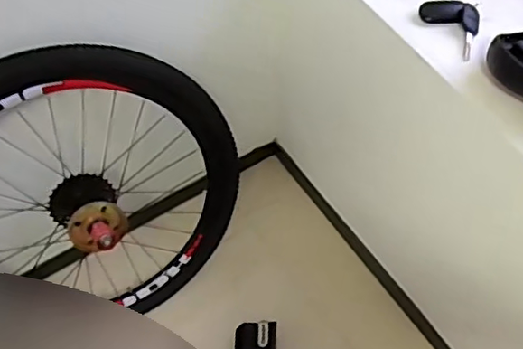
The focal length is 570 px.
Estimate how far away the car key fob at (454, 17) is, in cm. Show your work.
Edge pixels: (419, 5), (471, 52)
True span ≈ 8.8 cm
Span in pixels = √((471 − 419)² + (52 − 5)²) = 70 px
Depth = focal length × true span / span in pixels = 570 × 8.8 / 70 = 71.7 cm
